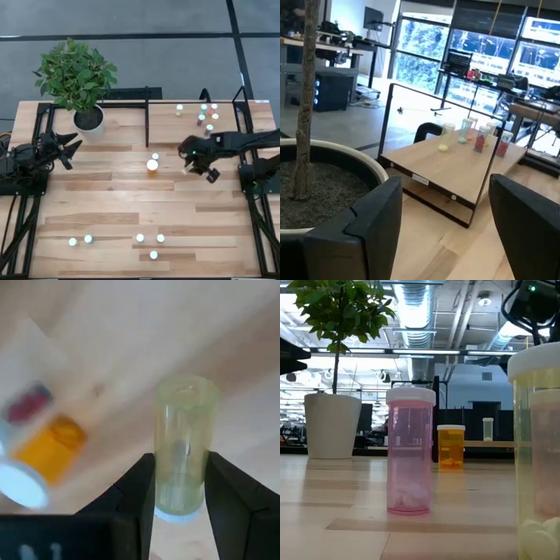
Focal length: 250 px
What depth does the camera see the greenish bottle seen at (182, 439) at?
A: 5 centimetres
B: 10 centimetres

B

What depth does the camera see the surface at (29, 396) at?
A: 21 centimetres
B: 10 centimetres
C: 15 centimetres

A

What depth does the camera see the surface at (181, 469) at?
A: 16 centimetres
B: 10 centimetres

B

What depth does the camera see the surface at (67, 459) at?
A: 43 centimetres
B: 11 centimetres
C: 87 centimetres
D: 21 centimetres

D

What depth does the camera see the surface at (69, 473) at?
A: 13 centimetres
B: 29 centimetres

B

